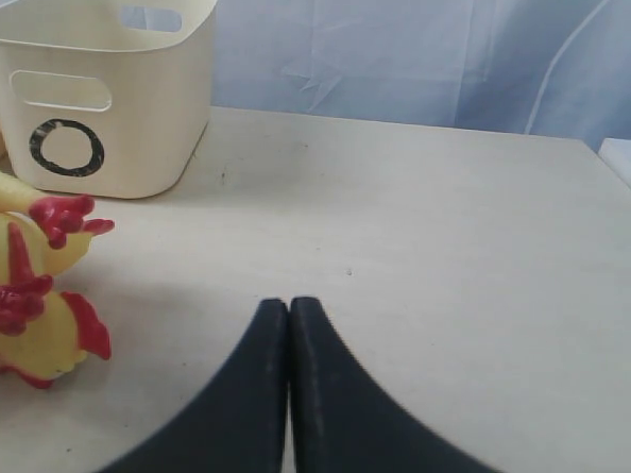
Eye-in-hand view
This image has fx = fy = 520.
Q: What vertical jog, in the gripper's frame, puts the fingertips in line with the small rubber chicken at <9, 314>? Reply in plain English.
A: The gripper's vertical error to the small rubber chicken at <9, 314>, expressed in its own frame, is 66 mm down.
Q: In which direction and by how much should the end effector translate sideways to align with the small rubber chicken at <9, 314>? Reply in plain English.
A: Roughly 129 mm left.
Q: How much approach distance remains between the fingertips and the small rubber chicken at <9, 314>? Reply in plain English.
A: The small rubber chicken at <9, 314> is 111 mm ahead.
